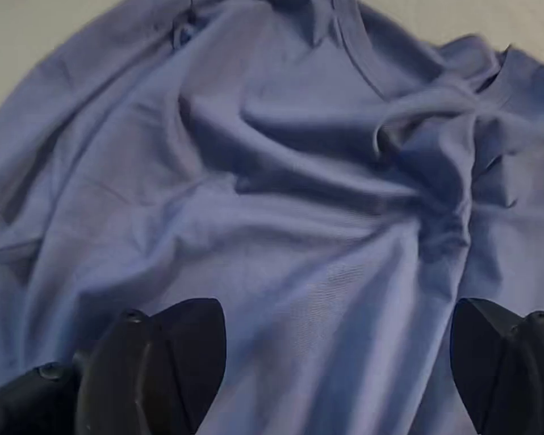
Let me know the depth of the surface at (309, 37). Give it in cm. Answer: The depth is 19.7 cm.
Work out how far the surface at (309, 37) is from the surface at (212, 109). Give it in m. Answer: I get 0.091 m.
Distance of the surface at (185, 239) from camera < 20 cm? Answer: Yep.
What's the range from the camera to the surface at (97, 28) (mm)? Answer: It's roughly 173 mm from the lens.
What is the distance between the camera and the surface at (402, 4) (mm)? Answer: The depth is 217 mm.
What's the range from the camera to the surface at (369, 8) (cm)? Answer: About 20.1 cm from the camera.
